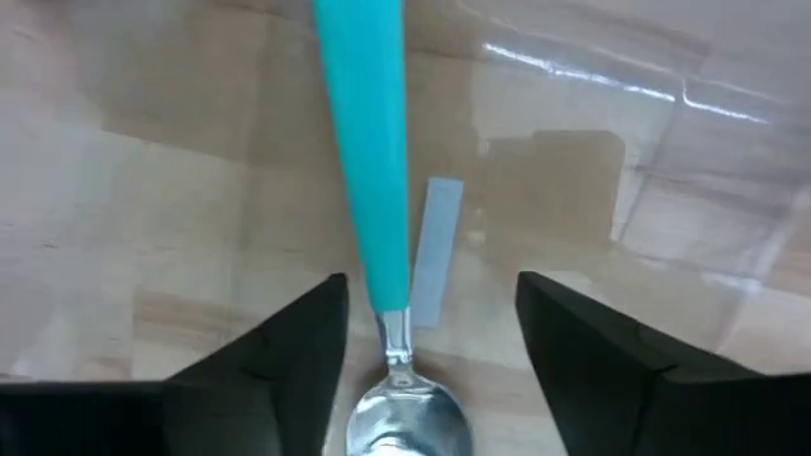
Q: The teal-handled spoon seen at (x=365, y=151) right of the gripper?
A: No.
